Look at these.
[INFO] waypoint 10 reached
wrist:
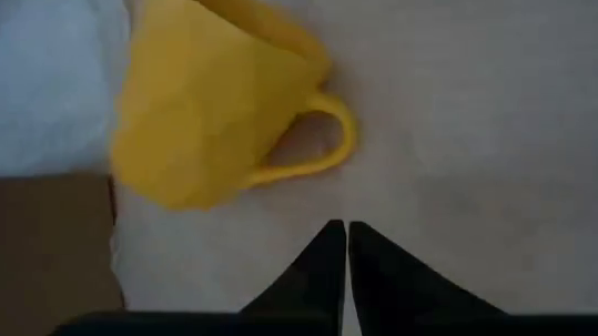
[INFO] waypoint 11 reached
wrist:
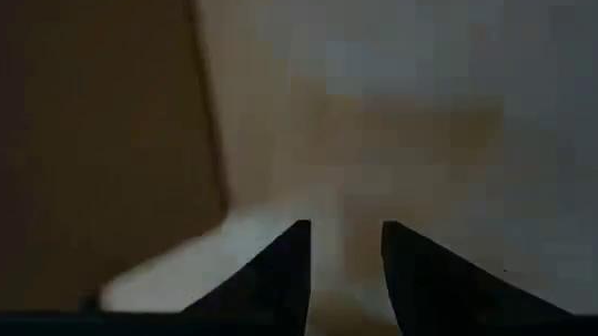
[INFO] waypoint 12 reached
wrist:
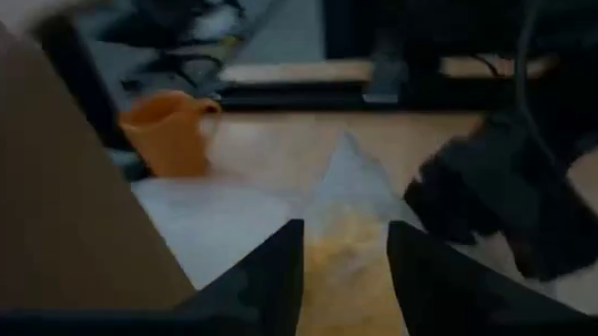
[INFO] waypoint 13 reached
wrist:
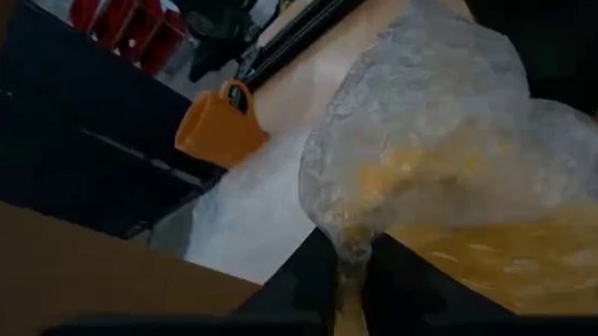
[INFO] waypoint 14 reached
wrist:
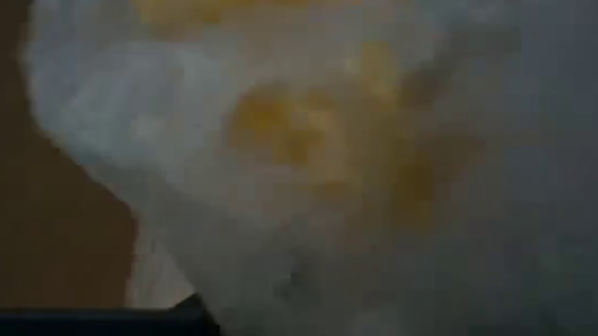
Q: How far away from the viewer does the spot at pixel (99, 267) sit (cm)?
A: 19
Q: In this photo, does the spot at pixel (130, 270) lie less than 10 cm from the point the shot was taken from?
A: No
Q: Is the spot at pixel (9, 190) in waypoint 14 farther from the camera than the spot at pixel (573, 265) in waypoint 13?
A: Yes
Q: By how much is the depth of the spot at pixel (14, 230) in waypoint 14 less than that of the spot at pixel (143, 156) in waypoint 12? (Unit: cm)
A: 29
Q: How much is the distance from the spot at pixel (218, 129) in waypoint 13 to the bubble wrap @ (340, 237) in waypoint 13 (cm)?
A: 41
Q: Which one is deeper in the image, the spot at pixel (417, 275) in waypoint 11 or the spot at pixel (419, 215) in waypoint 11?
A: spot at pixel (419, 215) in waypoint 11
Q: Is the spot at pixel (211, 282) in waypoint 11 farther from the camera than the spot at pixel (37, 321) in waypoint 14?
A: Yes
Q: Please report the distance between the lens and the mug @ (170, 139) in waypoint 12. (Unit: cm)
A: 45
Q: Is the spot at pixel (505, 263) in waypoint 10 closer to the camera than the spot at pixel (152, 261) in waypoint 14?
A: Yes
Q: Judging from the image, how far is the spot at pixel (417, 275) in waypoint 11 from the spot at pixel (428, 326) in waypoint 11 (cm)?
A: 1
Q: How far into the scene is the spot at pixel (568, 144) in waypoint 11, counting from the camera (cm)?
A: 12
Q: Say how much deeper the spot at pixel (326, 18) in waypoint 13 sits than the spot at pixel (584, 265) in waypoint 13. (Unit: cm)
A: 40
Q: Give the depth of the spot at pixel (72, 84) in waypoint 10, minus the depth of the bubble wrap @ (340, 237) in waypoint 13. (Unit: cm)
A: 22
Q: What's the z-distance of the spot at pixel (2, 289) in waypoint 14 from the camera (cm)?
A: 16
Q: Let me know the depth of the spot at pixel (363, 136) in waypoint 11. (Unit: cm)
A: 17
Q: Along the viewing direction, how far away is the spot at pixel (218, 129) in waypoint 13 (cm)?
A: 47
